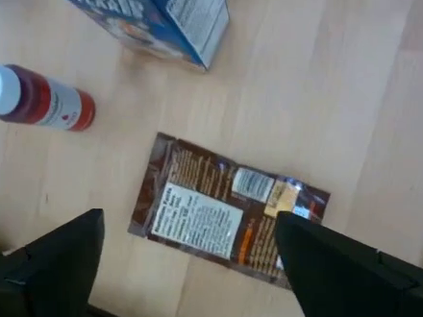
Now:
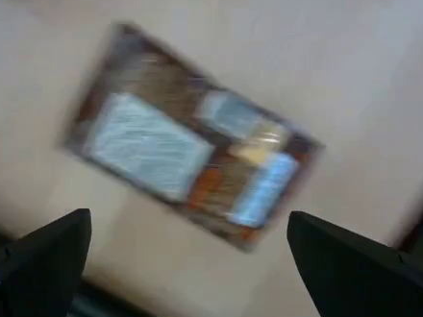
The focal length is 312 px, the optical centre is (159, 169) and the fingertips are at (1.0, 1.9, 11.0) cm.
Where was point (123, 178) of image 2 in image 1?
[182, 248]
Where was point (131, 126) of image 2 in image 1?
[180, 207]
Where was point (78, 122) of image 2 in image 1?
[141, 211]
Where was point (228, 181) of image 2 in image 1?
[260, 235]
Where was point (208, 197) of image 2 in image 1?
[248, 251]
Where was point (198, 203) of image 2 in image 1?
[242, 257]
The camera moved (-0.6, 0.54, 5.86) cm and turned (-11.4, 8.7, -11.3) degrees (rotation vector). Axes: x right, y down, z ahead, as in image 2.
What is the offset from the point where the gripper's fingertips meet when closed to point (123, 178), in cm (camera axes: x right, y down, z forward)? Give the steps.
In image 1: (182, 248)
Lens distortion: small
Without the rotation = (182, 248) rotated by (11.4, -8.7, 11.3) degrees = (125, 183)
Shift in y = 183 - 178 = 5 px, too small to triangulate
Depth ~ 18.6 cm
Right of the camera = (x - centre x) * depth / focal length = (123 - 159) * 18.6 / 312 = -2.1 cm
Down from the camera = (y - centre y) * depth / focal length = (178 - 169) * 18.6 / 312 = 0.5 cm
From the fingertips = (right, down, depth) - fingertips = (-2.1, 0.5, 18.6) - (1.0, 1.9, 11.0) = (-3.1, -1.4, 7.6) cm
Between the fingers? no
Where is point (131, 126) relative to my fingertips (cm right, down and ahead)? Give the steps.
In image 1: (180, 207)
Lens distortion: small
Without the rotation = (180, 207) rotated by (11.4, -8.7, 11.3) degrees = (131, 144)
Shift in y = 144 - 126 = 18 px
Pixels from centre = 144 - 169 = -25 px
Depth = (focal length * move down - pixels from centre * move ahead) / shift = (312 * 0.54 - (-25) * 5.86) / 18 = (168.48 - (-146.5)) / 18 = 314.98 / 18 = 17.5 cm
Right of the camera = (x - centre x) * depth / focal length = (131 - 159) * 17.5 / 312 = -1.6 cm
Down from the camera = (y - centre y) * depth / focal length = (126 - 169) * 17.5 / 312 = -2.4 cm
From the fingertips = (right, down, depth) - fingertips = (-1.6, -2.4, 17.5) - (1.0, 1.9, 11.0) = (-2.6, -4.3, 6.5) cm
Between the fingers? no
